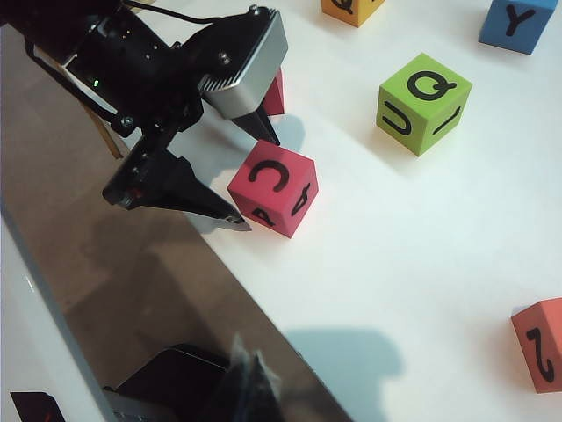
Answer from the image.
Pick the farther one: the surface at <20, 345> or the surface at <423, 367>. the surface at <20, 345>
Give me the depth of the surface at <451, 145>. roughly 0.351 metres
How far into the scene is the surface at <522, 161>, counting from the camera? roughly 0.335 metres
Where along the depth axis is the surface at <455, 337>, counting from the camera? roughly 0.284 metres
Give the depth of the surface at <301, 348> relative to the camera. roughly 0.294 metres
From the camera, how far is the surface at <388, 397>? roughly 0.273 metres
